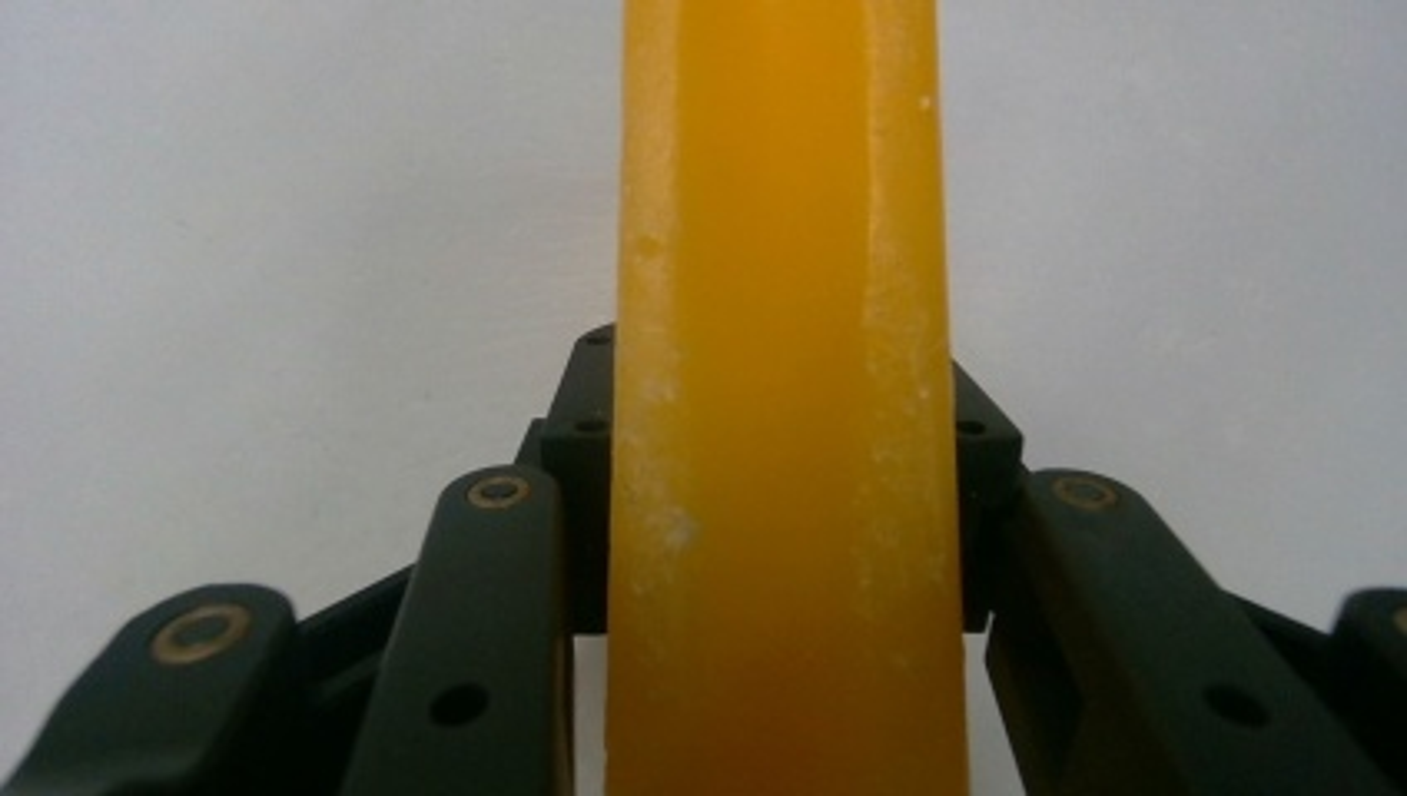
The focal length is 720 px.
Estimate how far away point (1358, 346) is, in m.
0.135
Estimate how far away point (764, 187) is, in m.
0.075
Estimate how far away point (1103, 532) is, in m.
0.070
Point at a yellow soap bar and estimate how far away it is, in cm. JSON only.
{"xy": [784, 694], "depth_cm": 6.8}
